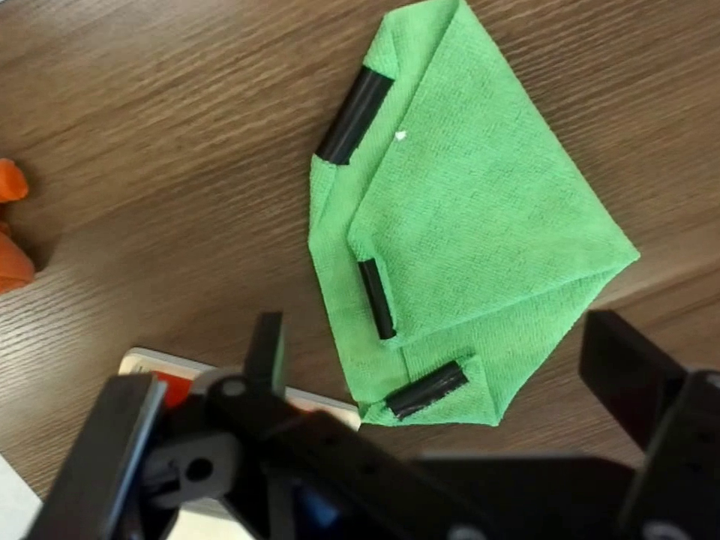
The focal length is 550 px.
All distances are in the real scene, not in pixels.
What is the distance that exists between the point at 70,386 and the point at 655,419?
0.326 meters

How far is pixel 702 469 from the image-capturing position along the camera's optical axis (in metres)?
0.085

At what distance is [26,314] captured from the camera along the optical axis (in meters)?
0.317

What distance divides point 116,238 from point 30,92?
0.083 metres

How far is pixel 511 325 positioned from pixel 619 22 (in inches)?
6.55

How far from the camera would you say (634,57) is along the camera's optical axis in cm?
28.7

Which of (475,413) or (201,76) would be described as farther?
(475,413)

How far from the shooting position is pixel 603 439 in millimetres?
373

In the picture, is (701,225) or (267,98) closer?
(267,98)

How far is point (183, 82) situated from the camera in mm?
277

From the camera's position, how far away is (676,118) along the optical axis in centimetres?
30.0

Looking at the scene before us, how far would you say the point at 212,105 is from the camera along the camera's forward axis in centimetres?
28.2

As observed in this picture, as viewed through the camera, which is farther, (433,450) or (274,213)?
(433,450)

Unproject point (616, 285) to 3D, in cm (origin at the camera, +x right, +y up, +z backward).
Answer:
(15.3, -0.9, -33.4)

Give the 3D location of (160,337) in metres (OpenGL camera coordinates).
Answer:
(-0.120, -0.041, -0.329)

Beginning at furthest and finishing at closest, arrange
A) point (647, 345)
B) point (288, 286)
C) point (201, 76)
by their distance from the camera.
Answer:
point (288, 286)
point (201, 76)
point (647, 345)

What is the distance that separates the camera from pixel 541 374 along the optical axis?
34.9 cm

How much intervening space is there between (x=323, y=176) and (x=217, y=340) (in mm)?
122

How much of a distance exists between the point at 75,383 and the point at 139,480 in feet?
0.935

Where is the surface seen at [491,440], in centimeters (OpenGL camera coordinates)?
(8.7, -11.3, -36.7)

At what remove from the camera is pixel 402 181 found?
29.0 cm

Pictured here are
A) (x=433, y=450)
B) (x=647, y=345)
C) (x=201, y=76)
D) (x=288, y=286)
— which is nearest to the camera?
(x=647, y=345)

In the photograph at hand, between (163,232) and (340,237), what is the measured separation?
0.099 m
